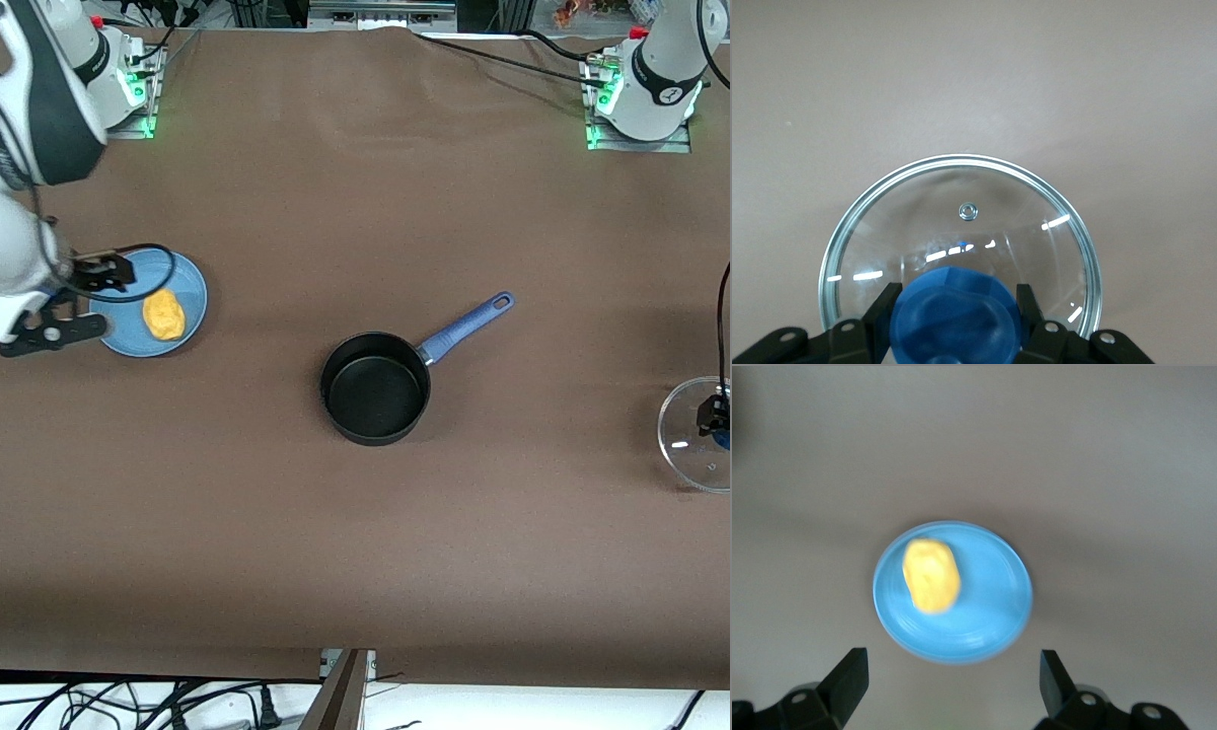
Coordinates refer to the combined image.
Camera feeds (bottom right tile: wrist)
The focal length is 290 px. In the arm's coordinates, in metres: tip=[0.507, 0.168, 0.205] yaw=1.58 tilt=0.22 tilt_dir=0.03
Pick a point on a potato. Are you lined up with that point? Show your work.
Potato: pixel (930, 576)
Where the gripper would land: (964, 543)
Gap right in the image ≈ -0.036 m
Gap up in the image ≈ -0.021 m
Image right, in the arm's axes = (cos(yaw), sin(yaw)) = (cos(1.58), sin(1.58)) = (-0.009, 1.000)
Image up, in the arm's axes = (-sin(yaw), cos(yaw)) = (-1.000, -0.009)
Move = gap right × image right + gap up × image up = -0.036 × (-0.009, 1.000) + (-0.021) × (-1.000, -0.009) = (0.021, -0.036) m
New position = tip + move = (0.507, 0.168) + (0.021, -0.036) = (0.528, 0.132) m
Length of the move = √(0.021² + (-0.036)²) = 0.042 m
Lined up (within 0.02 m)? 0.042 ≥ 0.02, so no
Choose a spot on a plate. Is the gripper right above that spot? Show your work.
Plate: pixel (991, 617)
Where the gripper would land: (964, 543)
Gap right in the image ≈ 0.032 m
Gap up in the image ≈ -0.103 m
Image right, in the arm's axes = (cos(yaw), sin(yaw)) = (cos(1.58), sin(1.58)) = (-0.009, 1.000)
Image up, in the arm's axes = (-sin(yaw), cos(yaw)) = (-1.000, -0.009)
Move = gap right × image right + gap up × image up = 0.032 × (-0.009, 1.000) + (-0.103) × (-1.000, -0.009) = (0.103, 0.033) m
New position = tip + move = (0.507, 0.168) + (0.103, 0.033) = (0.610, 0.201) m
Length of the move = √(0.103² + 0.033²) = 0.108 m
Lined up (within 0.02 m)? 0.108 ≥ 0.02, so no
